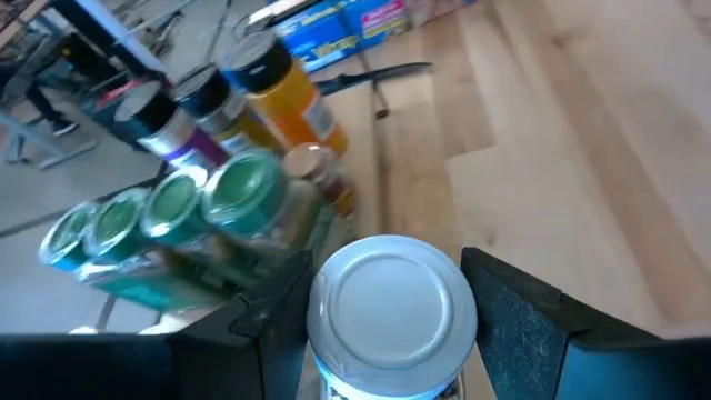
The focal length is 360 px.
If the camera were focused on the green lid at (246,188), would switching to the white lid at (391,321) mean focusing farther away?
no
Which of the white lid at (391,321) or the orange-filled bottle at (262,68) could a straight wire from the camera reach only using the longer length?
the orange-filled bottle
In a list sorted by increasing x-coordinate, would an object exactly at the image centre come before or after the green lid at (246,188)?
after
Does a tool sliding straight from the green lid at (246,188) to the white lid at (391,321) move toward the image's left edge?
no
